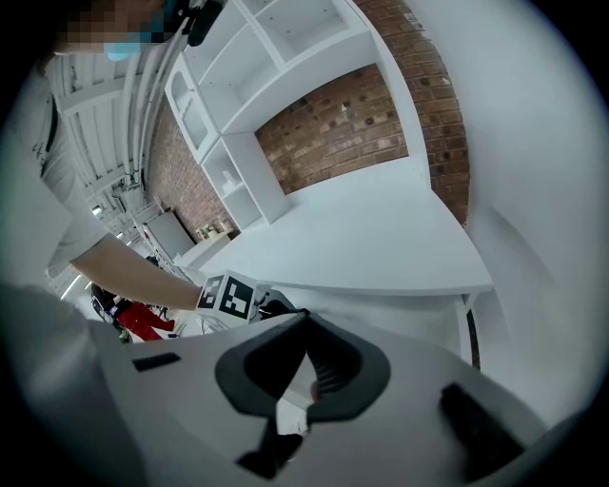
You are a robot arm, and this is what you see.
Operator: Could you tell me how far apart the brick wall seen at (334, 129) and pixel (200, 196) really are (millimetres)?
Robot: 1664 mm.
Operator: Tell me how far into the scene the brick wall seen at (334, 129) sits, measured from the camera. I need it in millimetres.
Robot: 630 mm.
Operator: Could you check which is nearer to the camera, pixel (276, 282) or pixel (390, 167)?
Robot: Pixel (276, 282).
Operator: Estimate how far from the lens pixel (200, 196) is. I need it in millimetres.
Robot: 1486 mm.
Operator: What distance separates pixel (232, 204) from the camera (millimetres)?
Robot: 878 mm.
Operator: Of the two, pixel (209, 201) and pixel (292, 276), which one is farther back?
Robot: Pixel (209, 201).
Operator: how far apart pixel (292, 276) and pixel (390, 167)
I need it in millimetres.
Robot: 621 mm.
